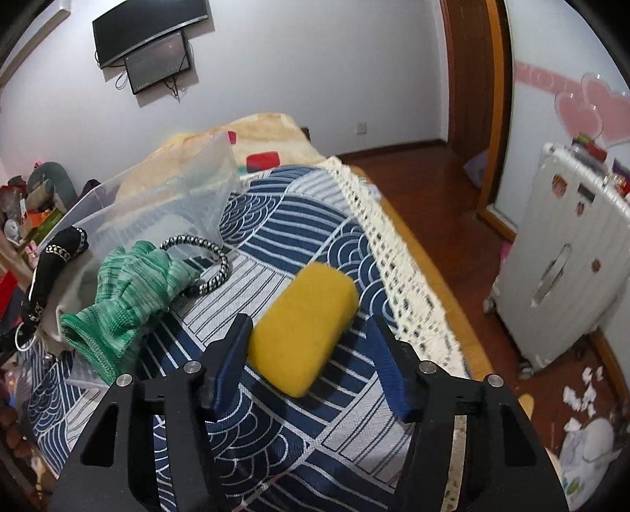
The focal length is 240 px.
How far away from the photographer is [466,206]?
1.150 metres

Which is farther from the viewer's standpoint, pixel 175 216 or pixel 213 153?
pixel 213 153

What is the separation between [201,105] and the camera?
116.5 cm

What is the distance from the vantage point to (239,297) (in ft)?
0.520

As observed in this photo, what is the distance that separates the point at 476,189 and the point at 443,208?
0.415m

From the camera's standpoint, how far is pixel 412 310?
13.6 centimetres

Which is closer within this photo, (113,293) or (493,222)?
(113,293)

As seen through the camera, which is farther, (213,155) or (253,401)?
(213,155)

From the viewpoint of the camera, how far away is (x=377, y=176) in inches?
59.32

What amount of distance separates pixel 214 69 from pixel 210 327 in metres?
1.566

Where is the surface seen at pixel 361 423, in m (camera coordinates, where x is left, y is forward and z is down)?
(-0.025, 0.094, 0.075)

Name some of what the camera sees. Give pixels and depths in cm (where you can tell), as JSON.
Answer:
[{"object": "white suitcase", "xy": [559, 276]}, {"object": "black-and-white braided cord", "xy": [213, 260]}, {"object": "yellow sponge", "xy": [305, 327], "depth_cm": 11.0}, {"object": "green knit glove", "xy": [130, 288], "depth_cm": 12.1}, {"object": "wooden floor", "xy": [441, 205], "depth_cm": 118.4}]

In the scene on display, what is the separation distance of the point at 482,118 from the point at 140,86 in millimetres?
2284

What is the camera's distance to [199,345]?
0.439 ft

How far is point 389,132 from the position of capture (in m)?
1.658

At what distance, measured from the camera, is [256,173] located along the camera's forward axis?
1.040 ft

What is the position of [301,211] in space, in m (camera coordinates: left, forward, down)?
(0.006, 0.207, -0.043)
